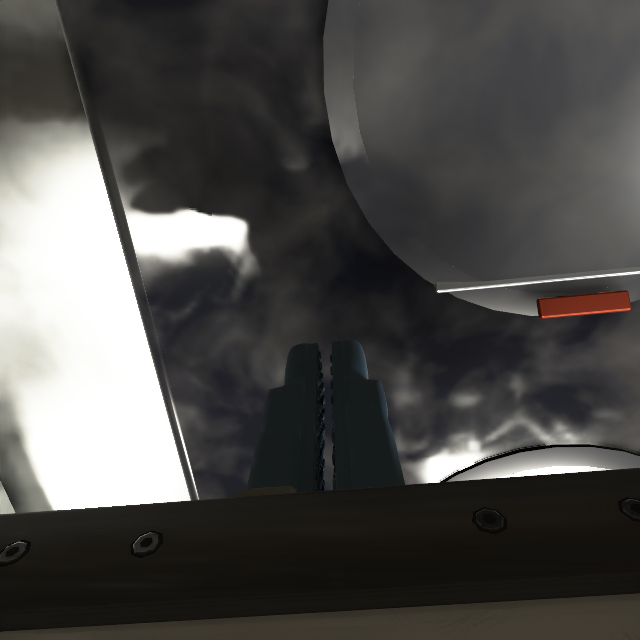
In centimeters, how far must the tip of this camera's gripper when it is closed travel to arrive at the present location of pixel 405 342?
4.7

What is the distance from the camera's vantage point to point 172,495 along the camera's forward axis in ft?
0.81

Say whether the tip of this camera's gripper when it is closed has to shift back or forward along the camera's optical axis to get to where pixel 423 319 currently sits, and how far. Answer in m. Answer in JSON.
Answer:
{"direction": "forward", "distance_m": 0.028}

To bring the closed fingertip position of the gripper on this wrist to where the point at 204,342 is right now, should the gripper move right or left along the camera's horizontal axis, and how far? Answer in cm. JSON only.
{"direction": "left", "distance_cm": 5.2}

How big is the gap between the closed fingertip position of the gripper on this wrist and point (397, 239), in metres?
0.06

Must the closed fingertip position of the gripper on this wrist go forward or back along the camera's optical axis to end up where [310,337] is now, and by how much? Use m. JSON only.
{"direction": "forward", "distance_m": 0.032}

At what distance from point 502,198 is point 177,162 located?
12.0cm

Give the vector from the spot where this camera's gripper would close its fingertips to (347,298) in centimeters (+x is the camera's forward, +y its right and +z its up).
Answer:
(2.5, 0.9, 2.5)

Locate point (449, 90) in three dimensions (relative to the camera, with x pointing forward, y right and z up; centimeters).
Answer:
(15.5, 4.4, 7.8)

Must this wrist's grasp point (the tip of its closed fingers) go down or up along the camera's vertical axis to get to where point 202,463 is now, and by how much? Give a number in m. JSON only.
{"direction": "down", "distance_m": 0.053}

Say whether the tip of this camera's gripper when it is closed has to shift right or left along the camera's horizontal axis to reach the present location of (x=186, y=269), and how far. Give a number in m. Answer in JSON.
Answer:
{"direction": "left", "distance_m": 0.056}

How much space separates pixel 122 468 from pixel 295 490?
0.613 feet

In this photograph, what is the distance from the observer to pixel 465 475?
218 millimetres

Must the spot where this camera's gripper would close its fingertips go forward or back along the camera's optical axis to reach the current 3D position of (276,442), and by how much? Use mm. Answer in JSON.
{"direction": "back", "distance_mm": 55}

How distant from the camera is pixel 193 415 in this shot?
0.21 m

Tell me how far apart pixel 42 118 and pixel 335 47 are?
116 mm

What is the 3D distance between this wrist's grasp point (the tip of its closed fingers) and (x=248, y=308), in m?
0.05

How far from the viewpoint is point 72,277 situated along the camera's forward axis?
0.20 m

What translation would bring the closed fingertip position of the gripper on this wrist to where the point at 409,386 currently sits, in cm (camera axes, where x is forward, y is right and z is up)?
(4.0, 3.7, -1.3)

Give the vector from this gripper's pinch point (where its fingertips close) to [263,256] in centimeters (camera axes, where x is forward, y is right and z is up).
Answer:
(1.9, -2.5, 4.2)
